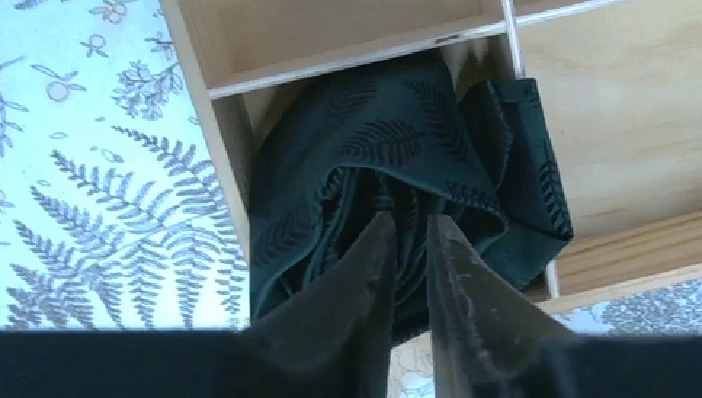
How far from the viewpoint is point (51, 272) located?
0.299 metres

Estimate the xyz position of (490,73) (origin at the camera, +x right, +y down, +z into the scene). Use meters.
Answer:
(0.058, -0.052, 0.252)

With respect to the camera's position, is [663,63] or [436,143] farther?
[663,63]

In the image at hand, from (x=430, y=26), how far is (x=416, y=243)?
0.296 ft

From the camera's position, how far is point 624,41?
25.2 centimetres

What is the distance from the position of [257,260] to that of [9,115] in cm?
13.7

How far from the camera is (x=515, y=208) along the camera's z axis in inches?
8.77

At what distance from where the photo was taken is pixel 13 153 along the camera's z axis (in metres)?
0.281

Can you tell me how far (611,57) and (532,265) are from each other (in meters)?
0.098

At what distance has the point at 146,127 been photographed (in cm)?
27.6

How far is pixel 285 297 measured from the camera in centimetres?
22.2

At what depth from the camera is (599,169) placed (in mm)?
270

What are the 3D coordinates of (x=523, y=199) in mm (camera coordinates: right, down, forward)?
(62, 0, 219)

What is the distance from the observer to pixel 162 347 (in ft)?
0.118

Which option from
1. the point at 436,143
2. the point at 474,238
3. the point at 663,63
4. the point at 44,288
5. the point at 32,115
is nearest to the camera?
the point at 436,143

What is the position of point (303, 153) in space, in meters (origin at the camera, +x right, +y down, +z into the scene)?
(-0.016, -0.016, 0.218)

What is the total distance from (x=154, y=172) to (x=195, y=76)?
0.254 feet

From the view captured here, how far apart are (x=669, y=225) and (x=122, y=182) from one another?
0.793 feet

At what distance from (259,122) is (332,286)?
175 millimetres

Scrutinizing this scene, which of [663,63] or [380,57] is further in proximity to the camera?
[663,63]

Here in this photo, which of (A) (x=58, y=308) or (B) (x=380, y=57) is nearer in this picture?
(B) (x=380, y=57)

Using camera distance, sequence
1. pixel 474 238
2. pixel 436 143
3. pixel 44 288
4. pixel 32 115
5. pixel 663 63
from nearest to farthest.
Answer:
1. pixel 436 143
2. pixel 474 238
3. pixel 663 63
4. pixel 32 115
5. pixel 44 288

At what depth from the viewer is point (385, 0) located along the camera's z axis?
25.0cm
